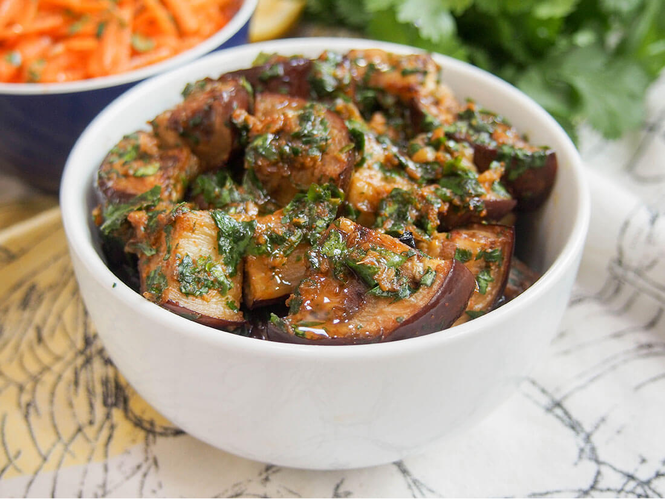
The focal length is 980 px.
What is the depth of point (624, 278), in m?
0.333
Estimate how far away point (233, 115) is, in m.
0.269
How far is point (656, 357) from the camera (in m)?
0.314
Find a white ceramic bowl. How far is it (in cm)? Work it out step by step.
Position in the image: (327, 378)
Endpoints: (88, 310), (563, 310)
Span in the image = 563 − 88 = 475 px
True span ≈ 11.8 cm
Distance from the camera = focal length × true span ÷ span in the image = 980 × 11.8 ÷ 475 = 24.3 cm
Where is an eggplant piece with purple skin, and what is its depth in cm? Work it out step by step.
Position in the image: (371, 292)
Endpoints: (271, 318), (473, 280)
Span in the image = √((473 − 271)² + (318 − 280)²) = 206 px
True span ≈ 4.9 cm
Distance from the camera = focal length × true span ÷ span in the image = 980 × 4.9 ÷ 206 = 23.3 cm
